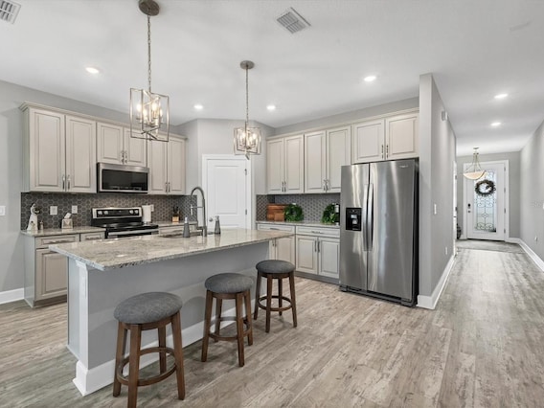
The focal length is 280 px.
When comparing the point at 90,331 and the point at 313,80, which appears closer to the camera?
the point at 90,331

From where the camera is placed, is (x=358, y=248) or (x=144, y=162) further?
(x=144, y=162)

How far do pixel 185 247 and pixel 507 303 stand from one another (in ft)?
13.3

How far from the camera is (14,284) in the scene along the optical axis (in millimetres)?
3476

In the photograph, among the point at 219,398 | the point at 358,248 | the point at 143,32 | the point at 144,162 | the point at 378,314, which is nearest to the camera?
the point at 219,398

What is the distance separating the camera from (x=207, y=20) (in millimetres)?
2361

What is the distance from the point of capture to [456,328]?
2982mm

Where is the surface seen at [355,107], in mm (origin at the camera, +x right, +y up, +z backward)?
(1319, 1527, -4585)

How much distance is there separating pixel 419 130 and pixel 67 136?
4.61 meters

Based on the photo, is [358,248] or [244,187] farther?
[244,187]

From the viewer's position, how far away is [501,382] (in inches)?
82.6

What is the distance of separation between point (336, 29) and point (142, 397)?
320 cm

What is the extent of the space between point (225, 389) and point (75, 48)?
10.9 feet

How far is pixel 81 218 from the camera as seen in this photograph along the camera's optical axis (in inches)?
162

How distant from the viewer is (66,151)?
3.69 metres

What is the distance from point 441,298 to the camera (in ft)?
12.8

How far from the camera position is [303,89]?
12.7 feet

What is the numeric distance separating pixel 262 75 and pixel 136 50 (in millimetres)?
1386

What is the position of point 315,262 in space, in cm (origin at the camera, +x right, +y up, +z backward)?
(69, -94, -460)

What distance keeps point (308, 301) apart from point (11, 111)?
4.48 metres

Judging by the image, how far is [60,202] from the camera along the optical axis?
12.8 feet

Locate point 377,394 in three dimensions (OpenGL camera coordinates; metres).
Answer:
(0.70, -1.27, -1.94)

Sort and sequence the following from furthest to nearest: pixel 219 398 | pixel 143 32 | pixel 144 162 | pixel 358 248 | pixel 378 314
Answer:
pixel 144 162 → pixel 358 248 → pixel 378 314 → pixel 143 32 → pixel 219 398
